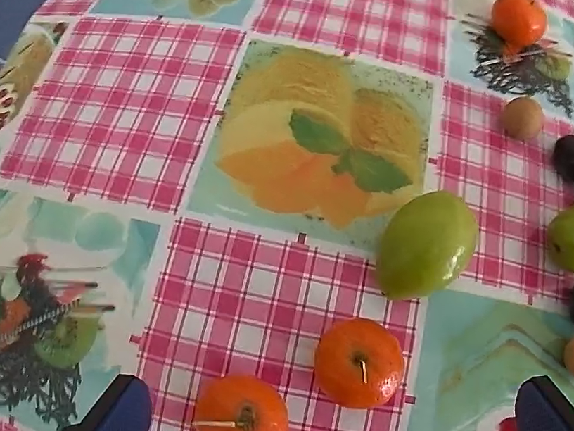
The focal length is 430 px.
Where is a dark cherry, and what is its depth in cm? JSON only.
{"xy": [572, 154], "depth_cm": 22.2}
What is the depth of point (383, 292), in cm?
19.1
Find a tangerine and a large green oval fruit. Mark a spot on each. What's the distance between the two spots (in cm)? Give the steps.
Tangerine: at (358, 361), depth ~ 16.3 cm
Large green oval fruit: at (428, 244), depth ~ 17.8 cm
Gap across the image ~ 5.5 cm
Depth gap = 17.8 - 16.3 = 1.5 cm
Straight-line distance = sqrt(gap across the image**2 + depth gap**2) = sqrt(5.5**2 + 1.5**2) = 5.7 cm
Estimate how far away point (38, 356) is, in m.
0.170
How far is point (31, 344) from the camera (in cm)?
17.1
